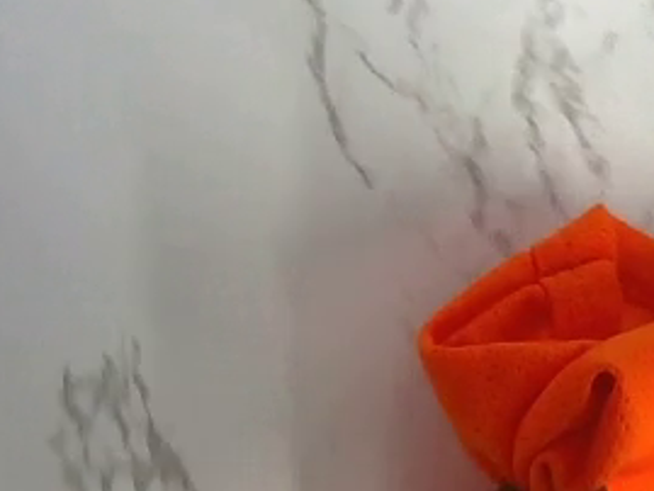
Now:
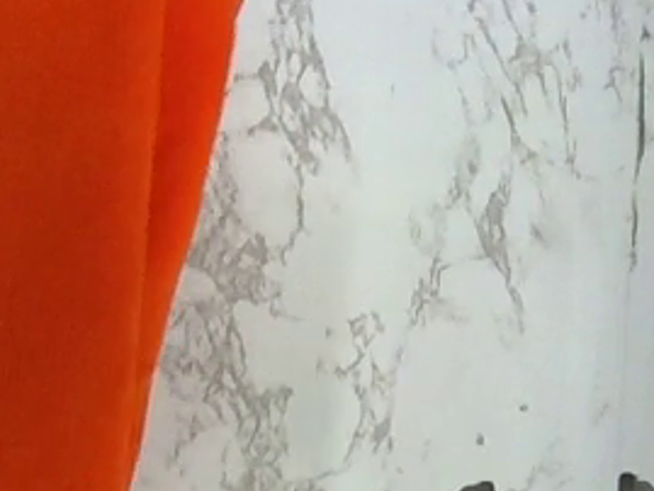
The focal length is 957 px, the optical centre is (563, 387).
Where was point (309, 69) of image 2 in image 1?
[155, 488]
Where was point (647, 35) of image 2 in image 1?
out of view
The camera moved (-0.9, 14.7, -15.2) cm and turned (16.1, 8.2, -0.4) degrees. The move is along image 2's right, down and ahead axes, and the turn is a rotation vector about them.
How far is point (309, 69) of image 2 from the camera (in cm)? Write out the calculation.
In image 1: (155, 488)
Lens distortion: small
With the camera's turn undone = (155, 488) rotated by (-16.1, -8.2, 0.4) degrees = (-61, 793)
Shift in y = 793 − 69 = 724 px
Pixels from centre = 793 − 387 = 406 px
Depth = (focal length × move down − pixels from centre × move ahead) ÷ shift = (957 × 14.7 − 406 × (-15.2)) ÷ 724 = (14067.9 − (-6171.2)) ÷ 724 = 20239.1 ÷ 724 = 28.0 cm
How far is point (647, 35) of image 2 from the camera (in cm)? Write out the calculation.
In image 1: out of view, so can't triangulate
Estimated depth ≈ 38.8 cm
